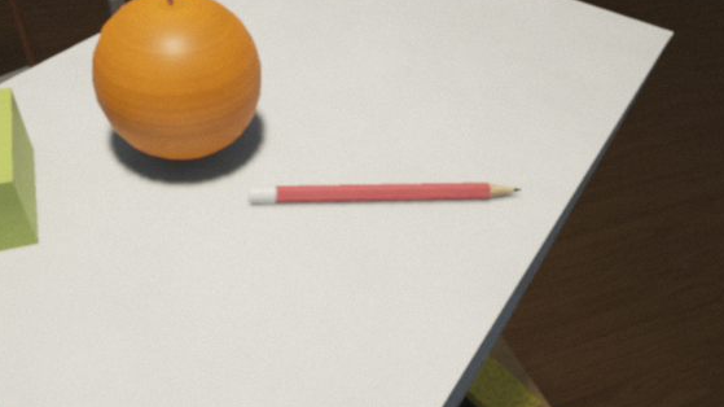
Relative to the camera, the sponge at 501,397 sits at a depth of 863 millimetres.
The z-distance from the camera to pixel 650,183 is 2433 millimetres.
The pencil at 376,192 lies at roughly 279 millimetres from the camera.
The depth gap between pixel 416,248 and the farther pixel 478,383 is 607 millimetres.
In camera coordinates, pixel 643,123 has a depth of 2709 millimetres.
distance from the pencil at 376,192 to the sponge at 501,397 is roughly 676 millimetres
